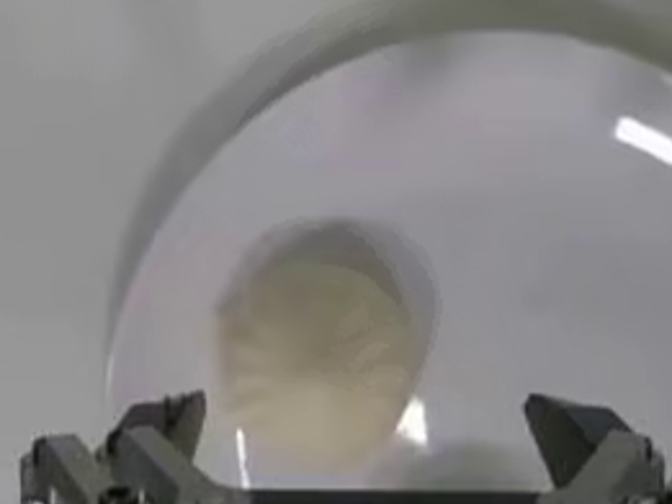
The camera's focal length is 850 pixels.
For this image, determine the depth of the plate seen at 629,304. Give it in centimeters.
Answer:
36.1
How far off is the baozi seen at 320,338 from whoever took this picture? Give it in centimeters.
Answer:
31.8
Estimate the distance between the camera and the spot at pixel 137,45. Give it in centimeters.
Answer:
34.6
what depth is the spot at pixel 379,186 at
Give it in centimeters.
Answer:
34.6
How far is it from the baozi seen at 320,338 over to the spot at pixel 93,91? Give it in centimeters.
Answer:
14.0
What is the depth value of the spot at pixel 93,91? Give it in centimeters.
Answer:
34.6
